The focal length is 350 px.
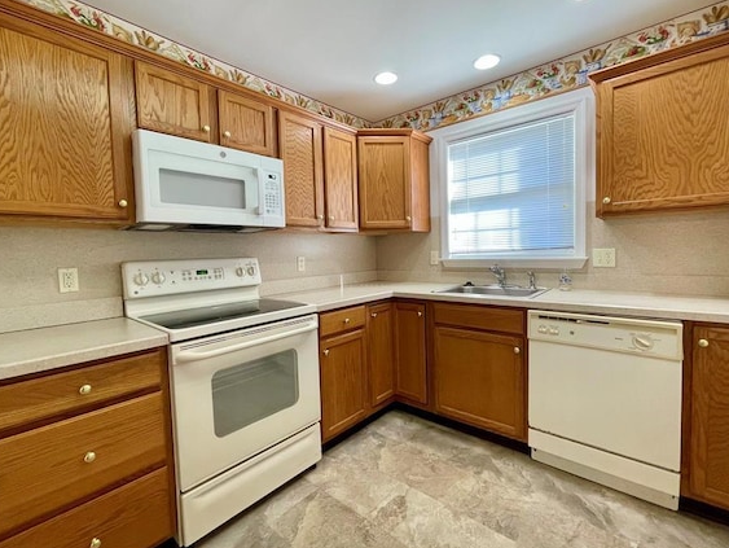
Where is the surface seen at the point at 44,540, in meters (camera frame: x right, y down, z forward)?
(-1.03, 0.86, 1.13)

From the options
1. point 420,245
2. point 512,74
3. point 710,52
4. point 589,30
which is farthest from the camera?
point 420,245

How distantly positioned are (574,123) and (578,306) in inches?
50.3

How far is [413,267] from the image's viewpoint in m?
3.17

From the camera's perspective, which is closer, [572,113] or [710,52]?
[710,52]

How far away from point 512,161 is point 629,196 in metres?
0.87

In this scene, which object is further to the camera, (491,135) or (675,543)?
(491,135)

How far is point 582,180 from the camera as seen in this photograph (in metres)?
2.30

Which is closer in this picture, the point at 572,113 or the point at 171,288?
the point at 171,288

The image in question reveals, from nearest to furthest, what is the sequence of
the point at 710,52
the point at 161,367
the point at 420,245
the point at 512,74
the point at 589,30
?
the point at 161,367 → the point at 710,52 → the point at 589,30 → the point at 512,74 → the point at 420,245

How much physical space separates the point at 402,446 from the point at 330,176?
72.5 inches

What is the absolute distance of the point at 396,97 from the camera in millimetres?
2806

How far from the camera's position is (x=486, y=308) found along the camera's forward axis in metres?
2.12

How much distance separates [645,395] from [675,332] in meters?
0.32

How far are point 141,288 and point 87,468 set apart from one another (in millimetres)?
843

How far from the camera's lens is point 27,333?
1.44 meters

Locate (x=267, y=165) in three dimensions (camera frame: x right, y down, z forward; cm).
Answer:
(-56, -62, 199)

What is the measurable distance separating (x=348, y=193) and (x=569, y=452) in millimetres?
2085

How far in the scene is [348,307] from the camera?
7.34 feet

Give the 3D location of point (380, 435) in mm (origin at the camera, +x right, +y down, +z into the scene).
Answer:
(100, 1066, 2348)

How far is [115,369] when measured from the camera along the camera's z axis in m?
1.26

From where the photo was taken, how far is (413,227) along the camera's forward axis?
111 inches

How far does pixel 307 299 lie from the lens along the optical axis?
2246 millimetres
